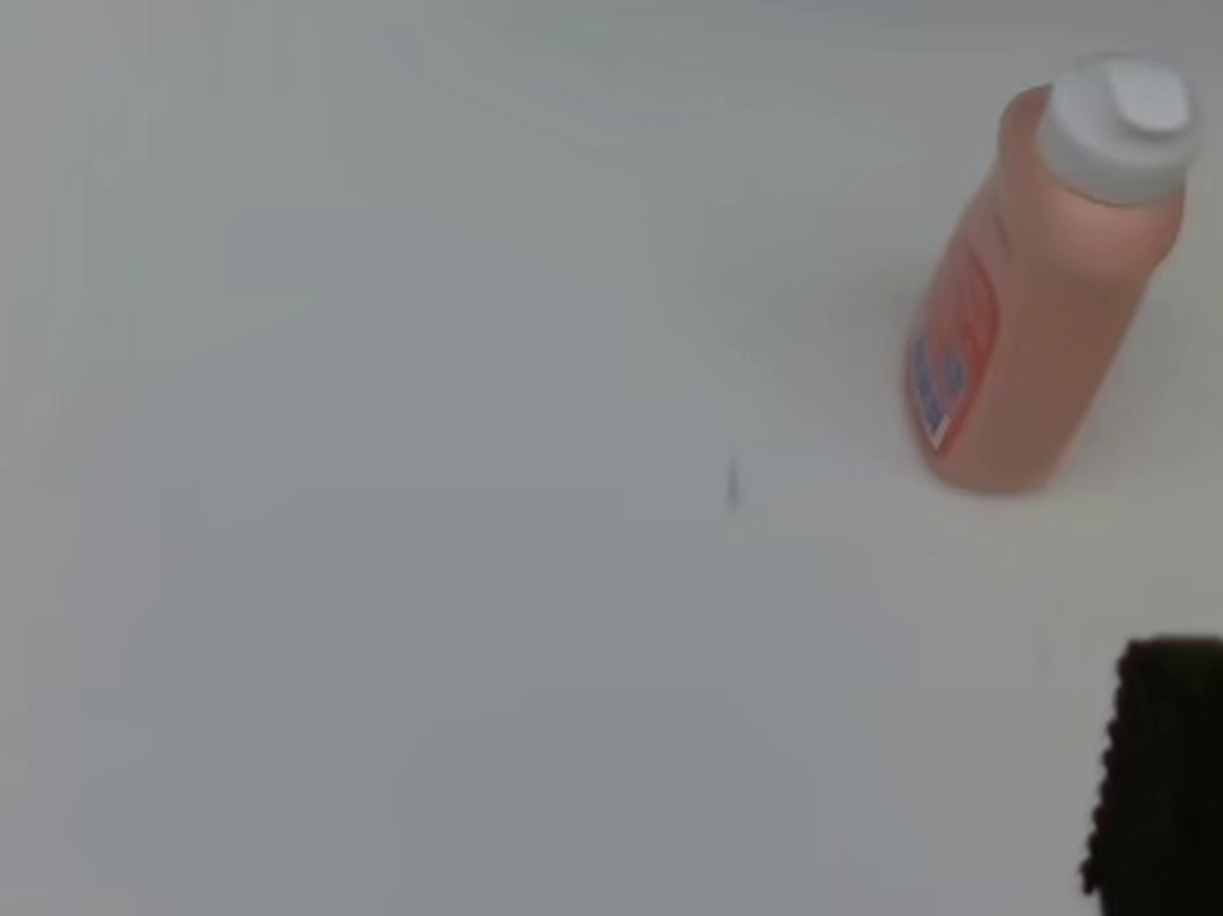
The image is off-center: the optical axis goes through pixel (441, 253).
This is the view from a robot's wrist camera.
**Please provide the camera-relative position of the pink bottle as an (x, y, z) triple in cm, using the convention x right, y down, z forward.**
11.2, 0.6, 35.0

